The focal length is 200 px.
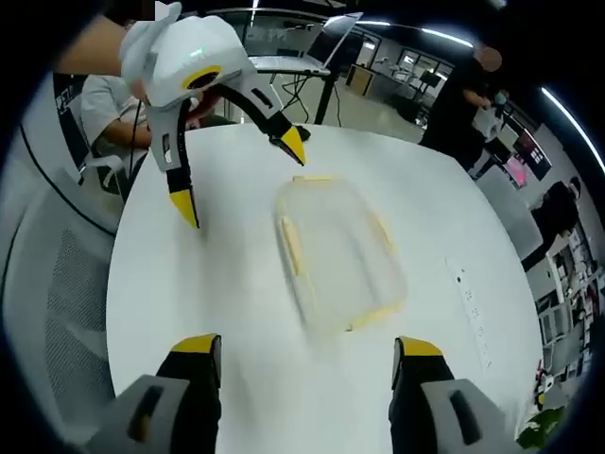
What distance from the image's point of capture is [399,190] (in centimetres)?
39.9

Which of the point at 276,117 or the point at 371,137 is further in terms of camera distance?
the point at 371,137

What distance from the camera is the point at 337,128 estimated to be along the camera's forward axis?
0.508 meters

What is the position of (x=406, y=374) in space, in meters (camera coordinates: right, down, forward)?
(0.046, 0.059, 0.065)

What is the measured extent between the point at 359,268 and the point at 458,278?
233mm

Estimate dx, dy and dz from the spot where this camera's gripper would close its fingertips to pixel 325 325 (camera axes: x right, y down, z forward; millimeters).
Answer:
(14, 44, 92)

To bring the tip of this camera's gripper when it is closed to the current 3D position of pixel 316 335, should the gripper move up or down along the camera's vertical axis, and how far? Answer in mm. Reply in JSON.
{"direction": "down", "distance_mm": 52}

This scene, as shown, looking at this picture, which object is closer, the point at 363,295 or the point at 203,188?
the point at 363,295

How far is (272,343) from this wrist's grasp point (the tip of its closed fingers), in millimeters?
101

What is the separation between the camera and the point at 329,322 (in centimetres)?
22.2

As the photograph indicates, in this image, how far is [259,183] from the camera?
1.049 ft

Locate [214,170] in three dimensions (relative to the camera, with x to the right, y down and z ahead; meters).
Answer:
(-0.163, -0.129, 0.319)

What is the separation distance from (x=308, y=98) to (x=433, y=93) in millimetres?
3152

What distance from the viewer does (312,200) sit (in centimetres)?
32.1

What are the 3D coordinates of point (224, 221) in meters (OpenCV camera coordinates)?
(-0.113, -0.028, 0.267)

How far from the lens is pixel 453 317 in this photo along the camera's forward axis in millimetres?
254

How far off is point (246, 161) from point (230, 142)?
8.6cm

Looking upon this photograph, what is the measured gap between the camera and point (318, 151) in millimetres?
409

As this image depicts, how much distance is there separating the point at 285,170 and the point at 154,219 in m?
0.245

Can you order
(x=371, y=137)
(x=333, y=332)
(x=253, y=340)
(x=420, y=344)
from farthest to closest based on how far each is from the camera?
1. (x=371, y=137)
2. (x=333, y=332)
3. (x=253, y=340)
4. (x=420, y=344)

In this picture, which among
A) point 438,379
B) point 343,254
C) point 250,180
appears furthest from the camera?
point 250,180

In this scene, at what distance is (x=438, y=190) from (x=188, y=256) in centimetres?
59.8

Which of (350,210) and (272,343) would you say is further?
(350,210)

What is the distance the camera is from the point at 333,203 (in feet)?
1.076

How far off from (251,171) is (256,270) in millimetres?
190

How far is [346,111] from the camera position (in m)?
2.460

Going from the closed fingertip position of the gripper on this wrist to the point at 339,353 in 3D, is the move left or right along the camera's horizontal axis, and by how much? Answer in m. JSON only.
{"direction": "right", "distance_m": 0.030}
